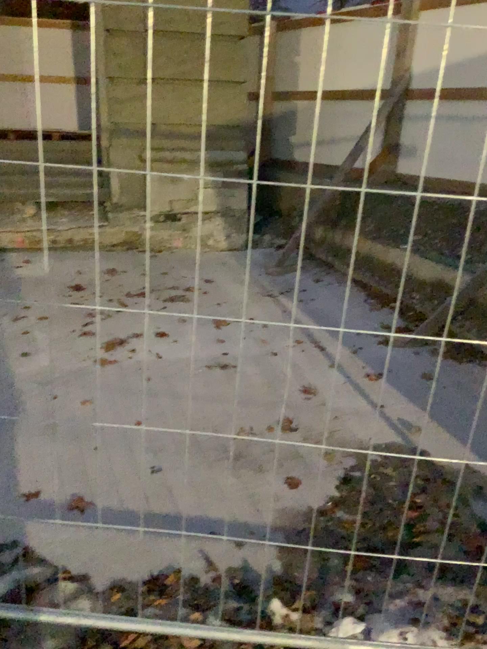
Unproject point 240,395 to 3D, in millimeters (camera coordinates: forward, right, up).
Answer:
(3117, -9, -454)

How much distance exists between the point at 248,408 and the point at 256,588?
124 centimetres

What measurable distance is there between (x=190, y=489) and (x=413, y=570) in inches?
37.5

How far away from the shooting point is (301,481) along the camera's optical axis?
2.44m

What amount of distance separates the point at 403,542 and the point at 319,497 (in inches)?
15.9

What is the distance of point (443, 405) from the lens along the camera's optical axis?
125 inches

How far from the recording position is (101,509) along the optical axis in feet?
7.14

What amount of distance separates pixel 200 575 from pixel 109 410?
3.83 ft

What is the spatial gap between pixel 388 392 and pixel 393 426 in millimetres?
376

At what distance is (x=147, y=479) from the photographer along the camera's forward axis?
237cm

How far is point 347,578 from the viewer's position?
190 cm

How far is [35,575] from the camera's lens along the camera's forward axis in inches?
73.0

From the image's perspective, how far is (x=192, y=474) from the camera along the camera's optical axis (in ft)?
8.00

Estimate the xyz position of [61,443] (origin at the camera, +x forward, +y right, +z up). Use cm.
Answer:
(259, -88, -61)

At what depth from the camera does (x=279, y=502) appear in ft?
7.58

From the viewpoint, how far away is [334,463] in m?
2.60

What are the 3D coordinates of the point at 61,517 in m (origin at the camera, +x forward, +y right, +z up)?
(2.12, -0.72, -0.79)
